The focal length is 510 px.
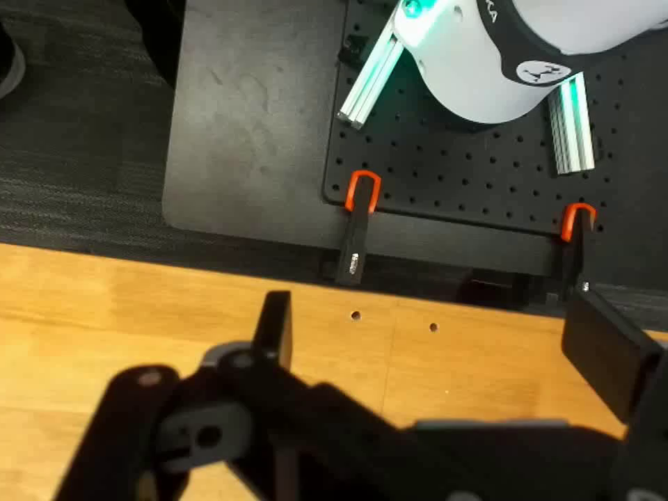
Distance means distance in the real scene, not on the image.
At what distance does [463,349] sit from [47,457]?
1.330 ft

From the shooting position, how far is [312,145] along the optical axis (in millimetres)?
510

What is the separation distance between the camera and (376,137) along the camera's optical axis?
50.8 cm

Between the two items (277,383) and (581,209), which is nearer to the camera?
(277,383)

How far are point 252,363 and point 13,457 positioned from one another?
471 mm

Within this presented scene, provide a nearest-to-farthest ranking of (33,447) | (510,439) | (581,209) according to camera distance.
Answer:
(510,439) → (33,447) → (581,209)

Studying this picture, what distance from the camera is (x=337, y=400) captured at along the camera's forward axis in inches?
3.65

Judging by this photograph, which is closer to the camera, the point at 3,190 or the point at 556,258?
the point at 556,258

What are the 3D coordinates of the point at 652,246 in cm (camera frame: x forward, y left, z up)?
(55.9, -35.2, 0.4)

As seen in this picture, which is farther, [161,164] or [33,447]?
[161,164]

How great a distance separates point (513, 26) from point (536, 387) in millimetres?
356

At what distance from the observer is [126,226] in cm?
132.2

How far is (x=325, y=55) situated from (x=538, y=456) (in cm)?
48.2

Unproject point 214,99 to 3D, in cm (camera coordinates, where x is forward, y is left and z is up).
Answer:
(49.7, 11.5, 14.6)

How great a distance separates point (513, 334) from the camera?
0.527 m

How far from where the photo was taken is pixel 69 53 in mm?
1302

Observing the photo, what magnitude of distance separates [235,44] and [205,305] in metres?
0.253

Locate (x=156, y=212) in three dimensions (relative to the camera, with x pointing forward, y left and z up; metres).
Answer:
(1.331, 0.460, 0.098)

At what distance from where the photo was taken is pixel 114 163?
1.319 m

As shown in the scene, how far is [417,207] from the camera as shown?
51.6 centimetres

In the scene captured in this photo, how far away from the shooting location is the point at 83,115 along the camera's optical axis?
1308 mm

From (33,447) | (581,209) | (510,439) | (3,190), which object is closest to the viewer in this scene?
(510,439)

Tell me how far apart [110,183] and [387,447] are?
4.533 ft
